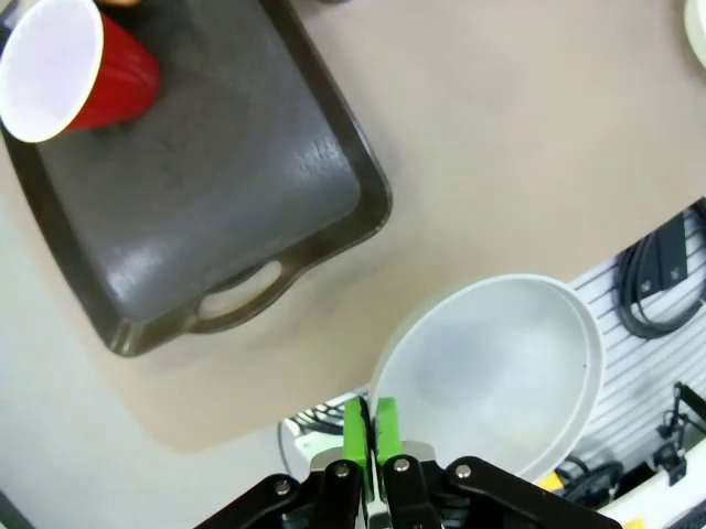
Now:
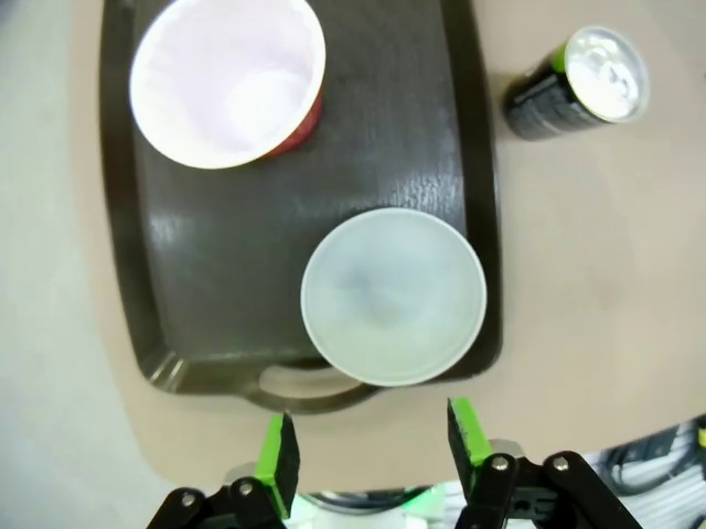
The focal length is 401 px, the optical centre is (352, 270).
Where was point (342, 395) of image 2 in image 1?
[266, 292]
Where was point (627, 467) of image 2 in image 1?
[646, 305]
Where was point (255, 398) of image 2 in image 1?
[197, 329]
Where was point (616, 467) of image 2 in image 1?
[634, 307]
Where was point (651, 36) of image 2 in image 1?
out of view
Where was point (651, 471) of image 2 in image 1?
[677, 302]
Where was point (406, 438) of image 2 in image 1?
[356, 322]
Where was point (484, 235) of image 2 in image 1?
[328, 94]
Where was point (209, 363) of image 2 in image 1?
[158, 317]
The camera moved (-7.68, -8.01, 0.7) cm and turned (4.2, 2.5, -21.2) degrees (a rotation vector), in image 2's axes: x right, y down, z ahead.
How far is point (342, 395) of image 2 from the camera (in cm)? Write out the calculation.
Same point in image 1: (266, 292)
Lens distortion: small
Without the rotation = (266, 292) rotated by (-4.2, -2.5, 21.2) degrees = (240, 285)
Shift in y = 285 - 395 = -110 px
Pixels from centre = 285 - 270 = 15 px
Depth = (focal length * move down - pixels from centre * move ahead) / shift = (401 * (-8.01) - 15 * 0.7) / (-110) = (-3212.01 - 10.5) / (-110) = -3222.51 / (-110) = 29.3 cm
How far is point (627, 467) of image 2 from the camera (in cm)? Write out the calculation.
Same point in image 1: (646, 305)
Lens distortion: too large to triangulate
Depth by eye: about 46.8 cm
